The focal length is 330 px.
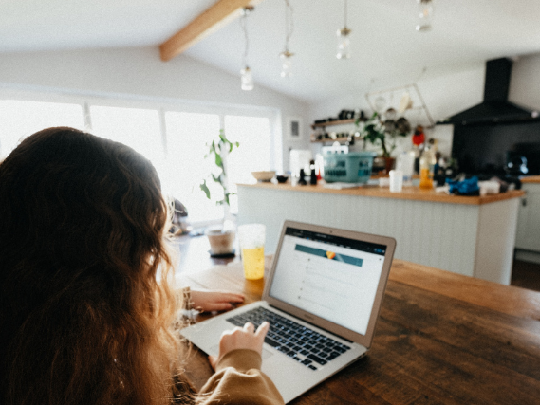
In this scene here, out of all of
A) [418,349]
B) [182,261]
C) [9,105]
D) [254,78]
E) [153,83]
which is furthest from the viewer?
[254,78]

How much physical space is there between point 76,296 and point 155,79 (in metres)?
5.24

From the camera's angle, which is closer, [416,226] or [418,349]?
[418,349]

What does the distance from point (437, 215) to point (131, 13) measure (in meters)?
3.68

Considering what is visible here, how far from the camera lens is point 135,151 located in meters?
0.49

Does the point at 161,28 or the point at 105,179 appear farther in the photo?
the point at 161,28

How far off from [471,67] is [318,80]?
2.19 m

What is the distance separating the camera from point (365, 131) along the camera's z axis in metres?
4.52

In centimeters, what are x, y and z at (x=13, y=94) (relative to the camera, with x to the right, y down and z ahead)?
(-310, -129, 417)

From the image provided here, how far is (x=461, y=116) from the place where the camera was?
418 cm

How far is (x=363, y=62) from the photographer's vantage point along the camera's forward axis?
4.74 metres

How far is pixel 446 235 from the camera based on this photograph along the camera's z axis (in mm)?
1947

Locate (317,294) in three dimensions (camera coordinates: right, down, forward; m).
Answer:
(0.12, 0.23, 0.78)

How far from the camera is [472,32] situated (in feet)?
11.1

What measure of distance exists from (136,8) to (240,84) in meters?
2.51

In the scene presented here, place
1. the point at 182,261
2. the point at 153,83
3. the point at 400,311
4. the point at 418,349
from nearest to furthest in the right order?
the point at 418,349 → the point at 400,311 → the point at 182,261 → the point at 153,83

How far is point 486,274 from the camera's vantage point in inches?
77.1

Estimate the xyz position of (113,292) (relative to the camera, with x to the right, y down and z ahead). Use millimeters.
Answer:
(-199, 117, 415)

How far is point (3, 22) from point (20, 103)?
4.49ft

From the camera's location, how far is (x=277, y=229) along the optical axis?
319cm

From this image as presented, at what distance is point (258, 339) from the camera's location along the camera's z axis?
1.98 ft

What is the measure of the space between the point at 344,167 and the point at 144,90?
11.7ft

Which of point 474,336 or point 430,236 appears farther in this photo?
point 430,236
